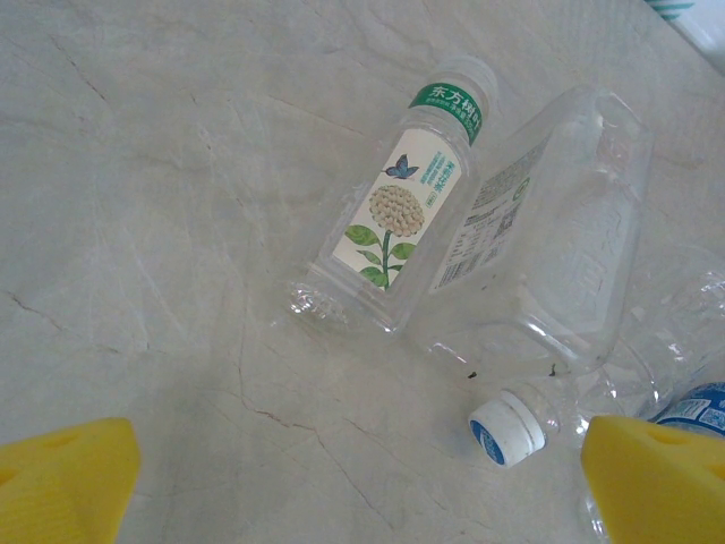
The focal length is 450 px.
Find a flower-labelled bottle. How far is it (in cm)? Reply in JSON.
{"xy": [364, 269], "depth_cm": 17.0}
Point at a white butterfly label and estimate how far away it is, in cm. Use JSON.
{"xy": [419, 175], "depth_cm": 18.9}
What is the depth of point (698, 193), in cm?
35.4
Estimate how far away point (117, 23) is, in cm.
22.0
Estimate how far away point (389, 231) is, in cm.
17.7
